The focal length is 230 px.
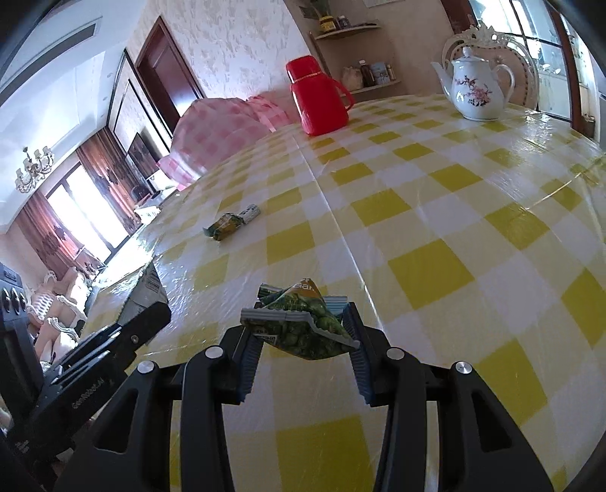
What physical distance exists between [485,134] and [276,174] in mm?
421

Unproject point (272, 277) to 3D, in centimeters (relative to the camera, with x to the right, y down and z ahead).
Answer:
(-3.2, 2.6, 22.8)

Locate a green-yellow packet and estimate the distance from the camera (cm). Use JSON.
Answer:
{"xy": [224, 227], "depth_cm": 32.0}

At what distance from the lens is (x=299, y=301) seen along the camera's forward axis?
0.101 m

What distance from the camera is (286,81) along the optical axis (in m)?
1.039

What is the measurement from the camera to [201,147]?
1.060m

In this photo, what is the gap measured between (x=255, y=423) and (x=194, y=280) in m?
0.210

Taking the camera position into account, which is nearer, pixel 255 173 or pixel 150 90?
pixel 255 173

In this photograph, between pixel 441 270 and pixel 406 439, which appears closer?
pixel 406 439

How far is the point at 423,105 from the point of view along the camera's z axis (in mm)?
511

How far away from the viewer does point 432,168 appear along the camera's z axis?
264mm

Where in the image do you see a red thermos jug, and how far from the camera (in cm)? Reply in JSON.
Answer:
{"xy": [320, 97], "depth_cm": 50.8}

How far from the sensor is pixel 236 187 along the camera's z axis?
1.641 ft

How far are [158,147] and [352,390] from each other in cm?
338.2

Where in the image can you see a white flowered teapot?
(475,89)

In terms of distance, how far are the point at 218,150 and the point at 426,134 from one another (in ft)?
3.433

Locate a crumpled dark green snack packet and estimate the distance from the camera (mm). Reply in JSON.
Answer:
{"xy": [303, 326], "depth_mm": 93}

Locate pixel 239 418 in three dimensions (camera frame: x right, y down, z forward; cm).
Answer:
(-4.7, 12.0, 13.0)

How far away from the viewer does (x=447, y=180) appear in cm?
23.6

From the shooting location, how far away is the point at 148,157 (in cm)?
270.8
